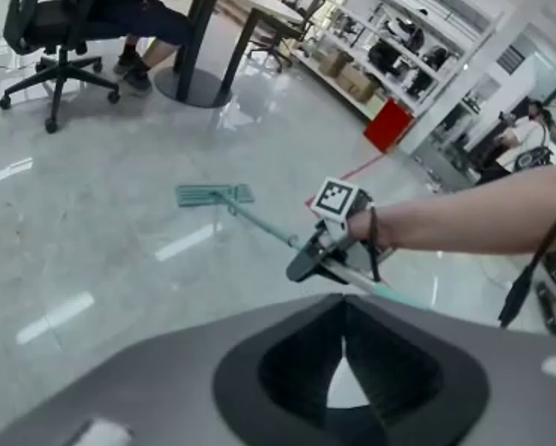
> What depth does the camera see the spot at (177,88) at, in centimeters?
Estimated at 127.6 cm.
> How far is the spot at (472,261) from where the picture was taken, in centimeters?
Maybe 153.1 cm.
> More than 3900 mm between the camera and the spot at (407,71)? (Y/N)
N
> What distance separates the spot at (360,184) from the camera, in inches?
59.3 in.
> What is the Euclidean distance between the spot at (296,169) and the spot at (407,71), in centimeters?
It comes to 193.2 cm.
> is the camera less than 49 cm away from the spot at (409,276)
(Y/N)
N
